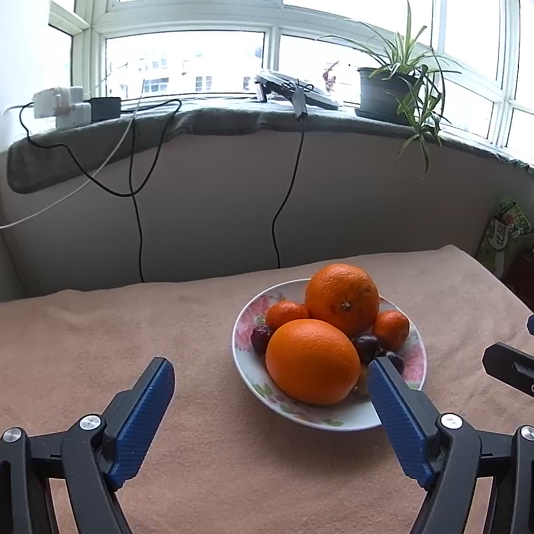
Before I do anything, I need to know how wide the big orange near (313, 362) is. I need it in cm. A rough figure will do.
=> 7 centimeters
What is the depth value of the flowered plate, in cm? A rough figure will do.
=> 21 centimeters
